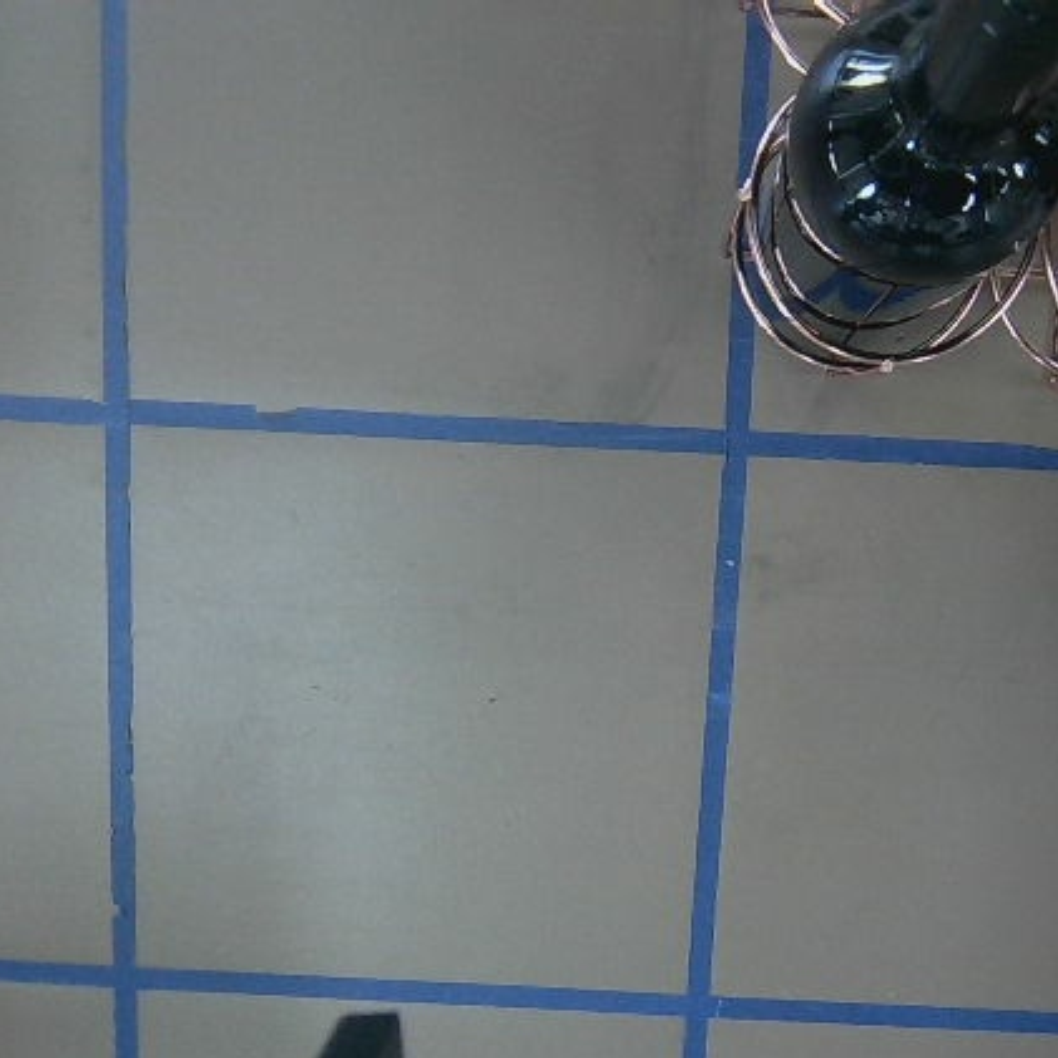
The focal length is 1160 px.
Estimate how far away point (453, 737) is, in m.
0.48
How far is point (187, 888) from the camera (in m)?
0.49
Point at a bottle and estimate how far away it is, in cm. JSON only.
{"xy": [936, 114], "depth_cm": 25.1}
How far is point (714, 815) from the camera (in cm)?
48.2
